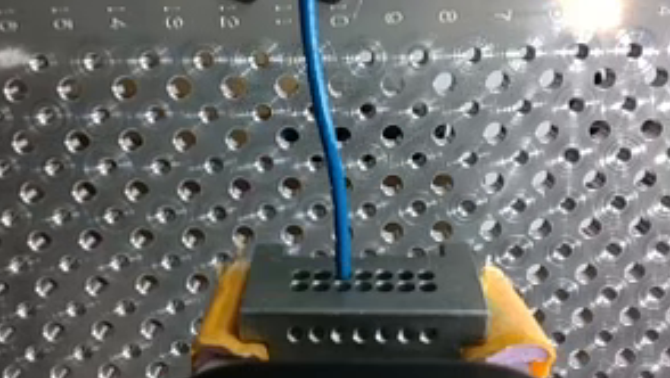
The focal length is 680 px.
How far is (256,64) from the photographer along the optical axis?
0.258m

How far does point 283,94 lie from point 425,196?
2.71 inches

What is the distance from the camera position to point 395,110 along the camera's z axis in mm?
262

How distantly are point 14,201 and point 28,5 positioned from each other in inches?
2.97

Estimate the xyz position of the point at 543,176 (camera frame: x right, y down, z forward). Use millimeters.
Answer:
(84, -5, 274)

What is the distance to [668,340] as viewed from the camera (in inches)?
11.48

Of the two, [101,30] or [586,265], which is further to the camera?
[586,265]

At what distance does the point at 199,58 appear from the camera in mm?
256

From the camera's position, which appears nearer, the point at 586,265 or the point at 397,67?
the point at 397,67

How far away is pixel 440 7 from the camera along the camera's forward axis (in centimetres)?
25.1

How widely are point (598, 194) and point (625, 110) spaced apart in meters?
0.035

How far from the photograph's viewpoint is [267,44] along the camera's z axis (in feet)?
0.835

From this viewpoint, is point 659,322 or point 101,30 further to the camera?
point 659,322

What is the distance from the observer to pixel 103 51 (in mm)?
255

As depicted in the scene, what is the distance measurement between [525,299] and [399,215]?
0.066m

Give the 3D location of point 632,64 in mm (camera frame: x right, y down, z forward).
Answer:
(112, -47, 257)

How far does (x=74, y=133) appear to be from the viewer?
0.868 feet
